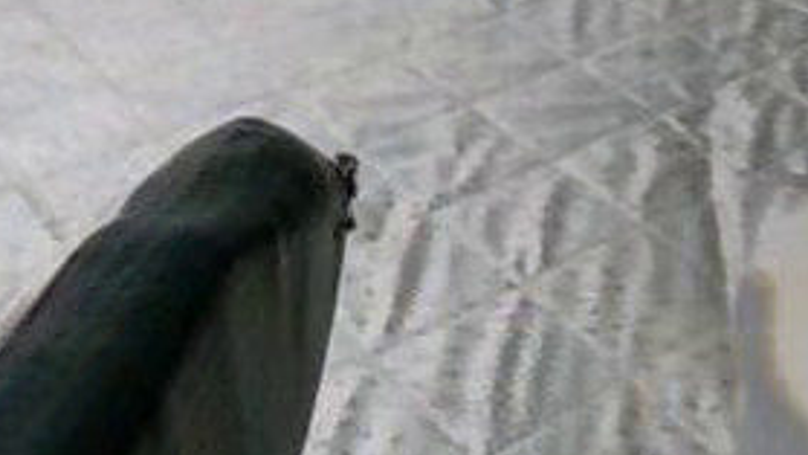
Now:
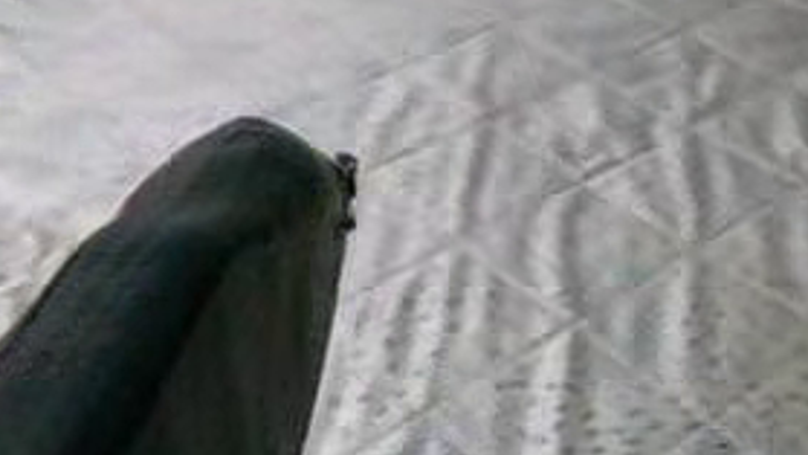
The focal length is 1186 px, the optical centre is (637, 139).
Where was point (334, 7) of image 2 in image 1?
[123, 68]
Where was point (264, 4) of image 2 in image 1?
[56, 63]
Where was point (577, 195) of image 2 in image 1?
hidden
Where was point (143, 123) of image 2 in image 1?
out of view
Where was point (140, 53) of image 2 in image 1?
out of view
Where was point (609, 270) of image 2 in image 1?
hidden
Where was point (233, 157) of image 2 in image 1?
on the gripper
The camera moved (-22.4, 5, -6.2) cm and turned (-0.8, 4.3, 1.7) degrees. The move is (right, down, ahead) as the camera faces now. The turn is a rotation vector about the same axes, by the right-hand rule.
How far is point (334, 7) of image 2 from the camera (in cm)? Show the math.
Same point in image 1: (123, 68)
Lens distortion: small
Corrected for the turn = (123, 68) rotated by (0.8, -4.3, -1.7) degrees = (11, 66)
Parallax in x = 11 − 334 = -323 px
Pixels from centre = 11 − 637 = -626 px
Depth = (focal length × move right − pixels from centre × move ahead) / parallax = (1186 × (-22.4) − (-626) × (-6.2)) / (-323) = (-26566.4 − 3881.2) / (-323) = -30447.6 / (-323) = 94.3 cm
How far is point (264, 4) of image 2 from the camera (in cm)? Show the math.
Same point in image 1: (56, 63)
Lens distortion: small
Corrected for the turn = (56, 63) rotated by (0.8, -4.3, -1.7) degrees = (-62, 62)
Parallax in x = -62 − 264 = -326 px
Pixels from centre = -62 − 637 = -699 px
Depth = (focal length × move right − pixels from centre × move ahead) / parallax = (1186 × (-22.4) − (-699) × (-6.2)) / (-326) = (-26566.4 − 4333.8) / (-326) = -30900.2 / (-326) = 94.8 cm
